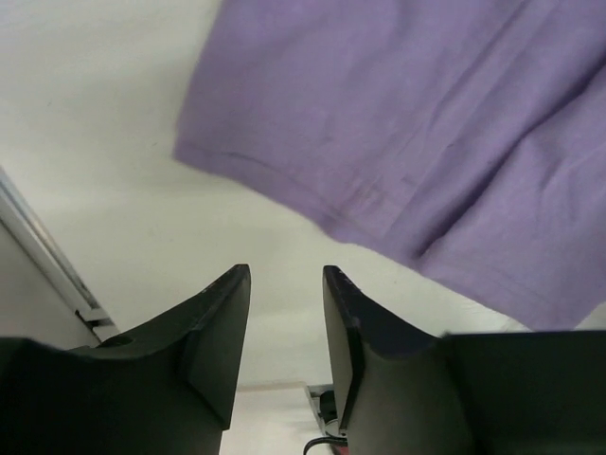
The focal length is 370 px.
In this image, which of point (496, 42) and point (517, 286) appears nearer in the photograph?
point (496, 42)

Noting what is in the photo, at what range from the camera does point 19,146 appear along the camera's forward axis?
0.609 feet

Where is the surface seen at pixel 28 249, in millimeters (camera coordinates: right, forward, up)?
(-171, 234, -11)

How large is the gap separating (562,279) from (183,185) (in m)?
0.222

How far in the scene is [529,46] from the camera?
147mm

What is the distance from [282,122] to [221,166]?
39 mm

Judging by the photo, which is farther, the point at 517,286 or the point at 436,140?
the point at 517,286

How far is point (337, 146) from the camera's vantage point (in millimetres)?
176

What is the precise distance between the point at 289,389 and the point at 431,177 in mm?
196

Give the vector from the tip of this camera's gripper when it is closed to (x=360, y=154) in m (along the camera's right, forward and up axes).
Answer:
(0.036, 0.028, 0.054)

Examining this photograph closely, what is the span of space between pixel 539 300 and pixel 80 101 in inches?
10.79

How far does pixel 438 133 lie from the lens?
6.66 inches

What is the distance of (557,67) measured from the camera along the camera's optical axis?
0.151m

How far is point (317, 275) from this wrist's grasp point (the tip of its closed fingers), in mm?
77

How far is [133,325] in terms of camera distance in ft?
0.863

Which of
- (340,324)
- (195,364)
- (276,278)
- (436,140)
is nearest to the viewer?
(195,364)

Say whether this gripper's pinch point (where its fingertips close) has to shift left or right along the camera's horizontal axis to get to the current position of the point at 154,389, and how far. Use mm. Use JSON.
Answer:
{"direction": "left", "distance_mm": 18}

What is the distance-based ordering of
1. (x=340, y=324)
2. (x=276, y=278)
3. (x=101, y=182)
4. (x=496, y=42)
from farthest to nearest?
(x=276, y=278) → (x=101, y=182) → (x=496, y=42) → (x=340, y=324)

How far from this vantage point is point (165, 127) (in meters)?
0.175

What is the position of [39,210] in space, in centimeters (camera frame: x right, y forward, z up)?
(-14.7, 20.9, 1.2)

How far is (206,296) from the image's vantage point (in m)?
0.107

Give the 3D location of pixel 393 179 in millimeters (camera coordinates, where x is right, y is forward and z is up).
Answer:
(49, 184, 27)

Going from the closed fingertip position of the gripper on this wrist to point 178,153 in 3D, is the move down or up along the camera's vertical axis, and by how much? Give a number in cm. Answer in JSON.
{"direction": "up", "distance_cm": 5.6}

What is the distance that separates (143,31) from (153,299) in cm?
16.2

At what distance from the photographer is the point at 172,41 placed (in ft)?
0.503

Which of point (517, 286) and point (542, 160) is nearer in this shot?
point (542, 160)

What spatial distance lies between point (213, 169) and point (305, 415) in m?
0.225
